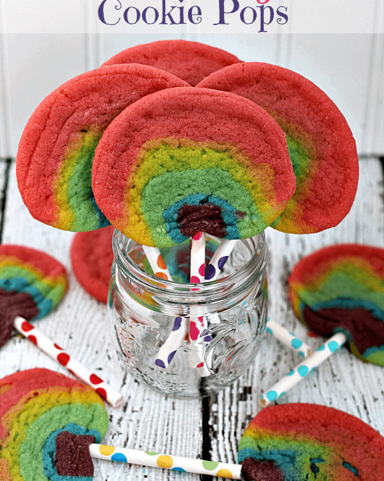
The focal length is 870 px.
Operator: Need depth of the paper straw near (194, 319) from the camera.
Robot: The depth is 395 mm.
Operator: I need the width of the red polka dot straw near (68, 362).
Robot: My estimate is 6 mm.
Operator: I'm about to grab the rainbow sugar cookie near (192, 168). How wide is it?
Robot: Looks like 83 mm.
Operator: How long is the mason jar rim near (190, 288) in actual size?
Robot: I'd say 63 mm.
